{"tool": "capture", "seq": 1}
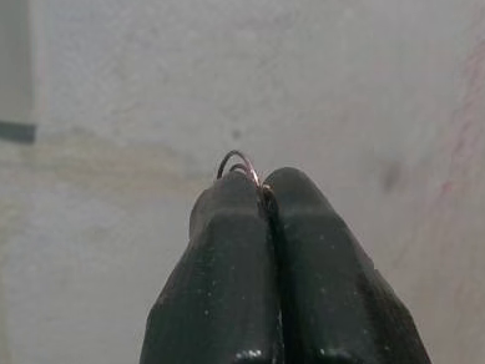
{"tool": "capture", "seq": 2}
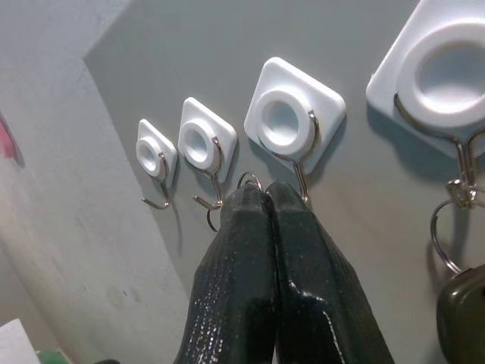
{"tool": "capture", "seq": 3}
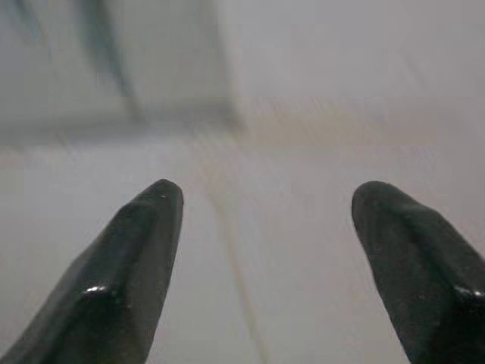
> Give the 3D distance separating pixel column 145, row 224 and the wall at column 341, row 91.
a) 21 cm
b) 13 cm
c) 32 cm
b
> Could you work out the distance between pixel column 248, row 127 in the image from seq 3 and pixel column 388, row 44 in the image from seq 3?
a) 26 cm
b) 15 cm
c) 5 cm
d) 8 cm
d
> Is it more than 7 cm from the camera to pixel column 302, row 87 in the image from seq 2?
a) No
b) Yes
b
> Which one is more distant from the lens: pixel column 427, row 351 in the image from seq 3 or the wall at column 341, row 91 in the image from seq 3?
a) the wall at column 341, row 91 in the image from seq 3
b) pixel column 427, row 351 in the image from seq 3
a
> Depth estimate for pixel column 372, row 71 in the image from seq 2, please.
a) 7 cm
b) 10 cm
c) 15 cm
b
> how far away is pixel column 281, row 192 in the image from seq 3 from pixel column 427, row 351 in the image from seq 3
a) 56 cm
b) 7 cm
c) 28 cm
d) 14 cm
d
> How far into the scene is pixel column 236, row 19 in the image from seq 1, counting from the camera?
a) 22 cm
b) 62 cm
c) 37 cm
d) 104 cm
a
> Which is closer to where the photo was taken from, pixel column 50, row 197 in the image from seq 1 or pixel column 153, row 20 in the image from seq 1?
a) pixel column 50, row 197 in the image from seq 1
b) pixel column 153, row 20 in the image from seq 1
b
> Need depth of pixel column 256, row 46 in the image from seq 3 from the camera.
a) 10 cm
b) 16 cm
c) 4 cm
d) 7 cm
b
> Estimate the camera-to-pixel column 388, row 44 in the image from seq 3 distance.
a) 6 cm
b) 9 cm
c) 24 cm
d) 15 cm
d
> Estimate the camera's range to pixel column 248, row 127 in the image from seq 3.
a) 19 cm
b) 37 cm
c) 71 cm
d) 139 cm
a
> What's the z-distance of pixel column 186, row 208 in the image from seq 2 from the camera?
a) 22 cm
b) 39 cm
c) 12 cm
a
